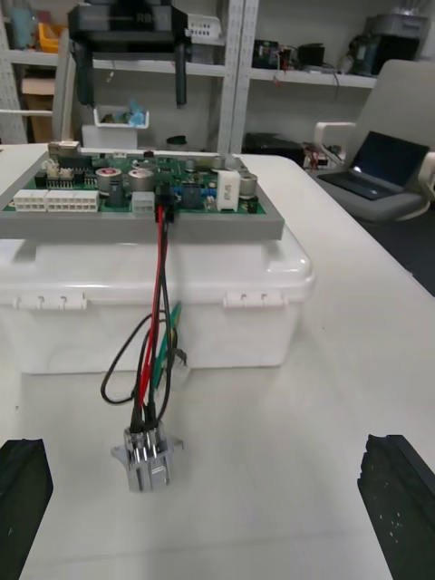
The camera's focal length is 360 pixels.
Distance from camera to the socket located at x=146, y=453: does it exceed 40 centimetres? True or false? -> false
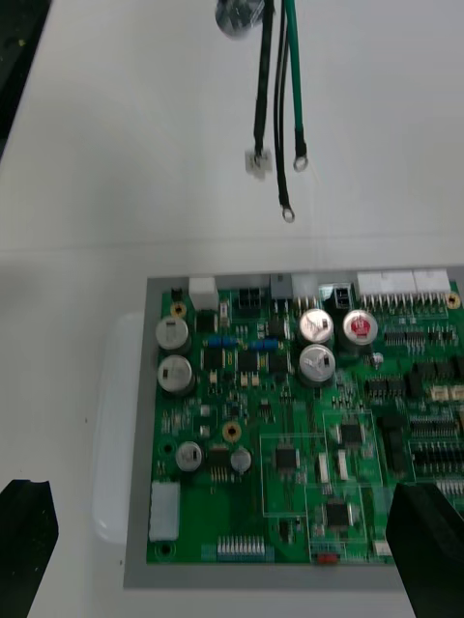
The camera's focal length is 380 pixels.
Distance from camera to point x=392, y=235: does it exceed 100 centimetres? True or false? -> false
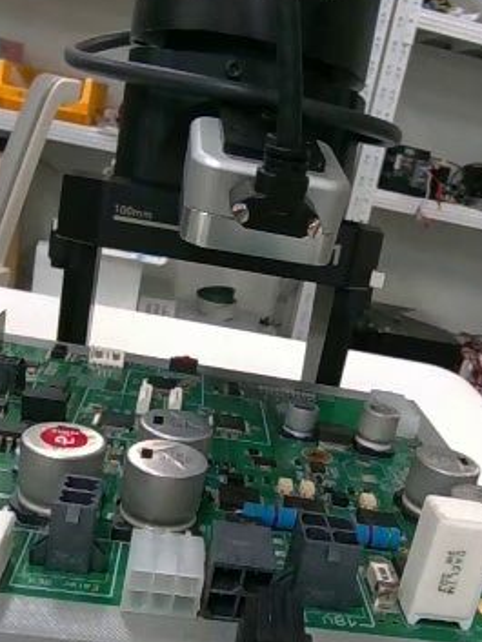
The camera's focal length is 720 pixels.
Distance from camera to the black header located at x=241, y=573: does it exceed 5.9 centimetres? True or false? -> true
